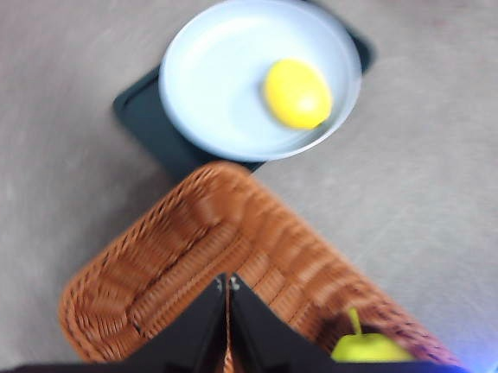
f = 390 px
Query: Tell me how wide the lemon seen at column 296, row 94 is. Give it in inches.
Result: 2.3 in
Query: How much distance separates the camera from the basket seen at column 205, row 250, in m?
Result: 0.375 m
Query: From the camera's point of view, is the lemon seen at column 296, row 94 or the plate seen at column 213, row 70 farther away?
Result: The plate
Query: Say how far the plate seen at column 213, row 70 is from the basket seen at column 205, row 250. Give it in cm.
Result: 20.8 cm
